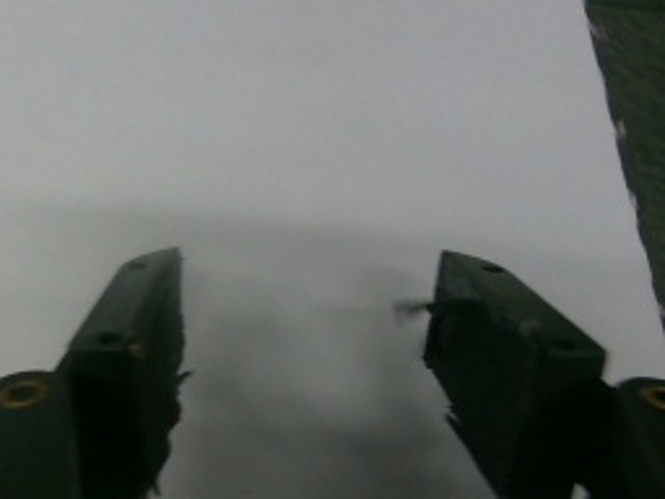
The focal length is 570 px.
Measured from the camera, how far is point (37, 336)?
0.115 meters

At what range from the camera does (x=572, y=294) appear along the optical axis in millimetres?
140

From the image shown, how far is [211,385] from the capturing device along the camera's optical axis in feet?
0.383

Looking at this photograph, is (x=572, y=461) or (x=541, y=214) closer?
(x=572, y=461)

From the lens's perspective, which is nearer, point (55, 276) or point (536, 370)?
point (536, 370)

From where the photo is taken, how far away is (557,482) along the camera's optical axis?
0.255 ft

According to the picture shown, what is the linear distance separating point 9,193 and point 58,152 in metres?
0.017

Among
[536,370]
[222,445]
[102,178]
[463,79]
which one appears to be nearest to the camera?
[536,370]

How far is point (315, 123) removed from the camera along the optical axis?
154 millimetres

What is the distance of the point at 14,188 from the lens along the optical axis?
0.431ft

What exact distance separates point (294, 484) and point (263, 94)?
10.1 cm

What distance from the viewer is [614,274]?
0.145m

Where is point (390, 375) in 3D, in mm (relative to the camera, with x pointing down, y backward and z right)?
(27, -124, 12)

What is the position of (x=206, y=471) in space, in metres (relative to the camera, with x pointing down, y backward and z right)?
(0.044, -0.109, -0.025)

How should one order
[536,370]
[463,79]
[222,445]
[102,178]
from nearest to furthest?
[536,370]
[222,445]
[102,178]
[463,79]

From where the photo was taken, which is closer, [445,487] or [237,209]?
[445,487]

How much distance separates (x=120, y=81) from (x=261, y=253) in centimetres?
6.6

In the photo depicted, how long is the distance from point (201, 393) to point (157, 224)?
1.68 inches

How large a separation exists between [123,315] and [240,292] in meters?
0.053

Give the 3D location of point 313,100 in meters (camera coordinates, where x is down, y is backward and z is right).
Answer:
(-0.041, -0.158, -0.006)

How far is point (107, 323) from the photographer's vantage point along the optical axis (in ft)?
0.240

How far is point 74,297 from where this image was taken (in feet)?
0.395

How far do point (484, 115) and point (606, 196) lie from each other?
0.123ft
